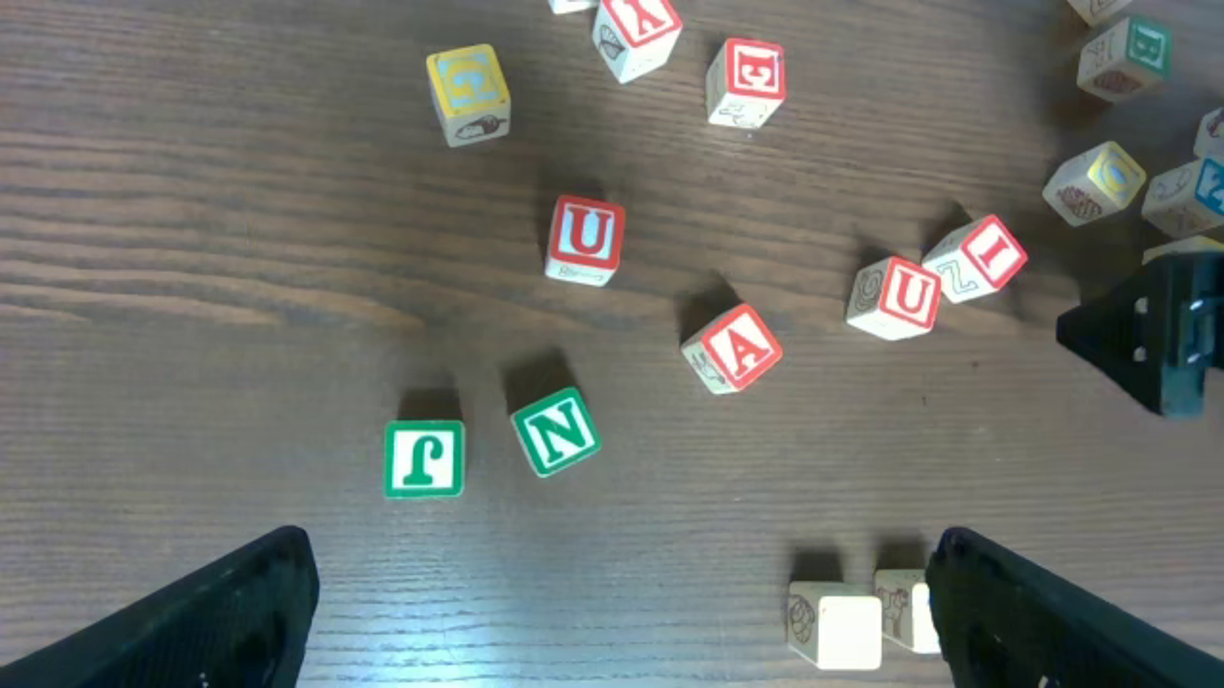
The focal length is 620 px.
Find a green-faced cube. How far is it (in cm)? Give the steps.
Location: (555, 427)
Opposite edges: (523, 448), (590, 416)
Size in the image = √((590 - 523)² + (448 - 416)²) = 74 px
Real size ≈ 3.0 cm
Distance from the camera = focal length × real size / size in the image = 620 × 3.0 / 74 = 25.1 cm
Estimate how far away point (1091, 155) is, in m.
0.341
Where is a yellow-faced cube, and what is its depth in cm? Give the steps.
Location: (469, 88)
Opposite edges: (435, 103), (506, 85)
Size in the image = √((506 - 435)² + (103 - 85)²) = 73 px
Real size ≈ 3.1 cm
Distance from the camera = focal length × real size / size in the image = 620 × 3.1 / 73 = 26.3 cm
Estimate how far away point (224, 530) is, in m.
0.255
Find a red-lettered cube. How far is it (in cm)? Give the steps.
Location: (980, 257)
Opposite edges: (953, 233), (998, 290)
Size in the image = √((998 - 953)² + (290 - 233)²) = 73 px
Real size ≈ 3.6 cm
Distance from the camera = focal length × real size / size in the image = 620 × 3.6 / 73 = 30.6 cm
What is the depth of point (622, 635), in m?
0.281
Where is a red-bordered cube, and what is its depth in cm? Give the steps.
Location: (588, 220)
Opposite edges: (552, 236), (620, 247)
Size in the image = √((620 - 552)² + (247 - 236)²) = 69 px
Real size ≈ 3.0 cm
Distance from the camera = focal length × real size / size in the image = 620 × 3.0 / 69 = 27.0 cm
